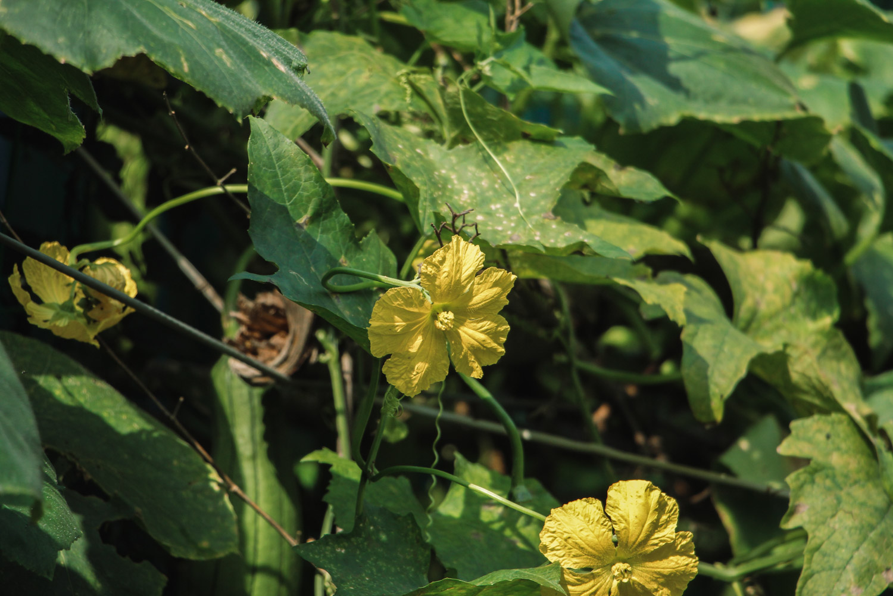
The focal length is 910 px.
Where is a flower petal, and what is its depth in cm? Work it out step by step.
Location: (578, 536)
Endpoints: (546, 518), (614, 556)
Span in pixels = sqrt((614 - 546)^2 + (556 - 518)^2) = 78 px
Real span ≈ 3.4 cm
Distance = focal length * real span / span in pixels = 910 * 3.4 / 78 = 39.7 cm
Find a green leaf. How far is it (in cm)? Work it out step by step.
Location: (489, 183)
Endpoints: (358, 116), (626, 255)
Span in pixels = sqrt((626 - 358)^2 + (255 - 116)^2) = 302 px
Real span ≈ 15.9 cm
Distance = focal length * real span / span in pixels = 910 * 15.9 / 302 = 47.9 cm
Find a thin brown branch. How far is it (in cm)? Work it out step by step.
Location: (198, 447)
Endpoints: (96, 337), (291, 544)
Span in pixels = sqrt((291 - 96)^2 + (544 - 337)^2) = 284 px
Real span ≈ 16.3 cm
Distance = focal length * real span / span in pixels = 910 * 16.3 / 284 = 52.2 cm
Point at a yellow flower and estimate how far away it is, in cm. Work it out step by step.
Location: (442, 319)
Endpoints: (387, 376), (494, 267)
Span in pixels = sqrt((494 - 387)^2 + (376 - 267)^2) = 153 px
Real span ≈ 6.6 cm
Distance = focal length * real span / span in pixels = 910 * 6.6 / 153 = 39.3 cm
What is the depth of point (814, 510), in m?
0.497
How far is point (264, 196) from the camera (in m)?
0.425
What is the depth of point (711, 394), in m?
0.541
